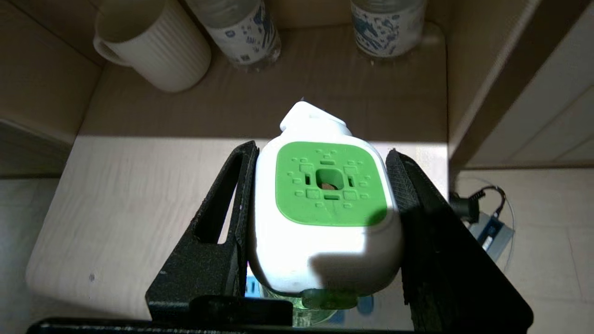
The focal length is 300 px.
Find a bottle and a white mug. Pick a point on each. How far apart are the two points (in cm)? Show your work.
Bottle: at (386, 19), depth ≈ 25.7 cm
White mug: at (149, 40), depth ≈ 31.0 cm
Offset in the image plane ≈ 23.0 cm
Depth offset = 31.0 - 25.7 = 5.3 cm
Straight-line distance = sqrt(offset in the image plane^2 + depth offset^2) = sqrt(23.0^2 + 5.3^2) = 23.6 cm
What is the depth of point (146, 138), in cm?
37.7
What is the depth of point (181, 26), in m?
0.331
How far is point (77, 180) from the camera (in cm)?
38.6
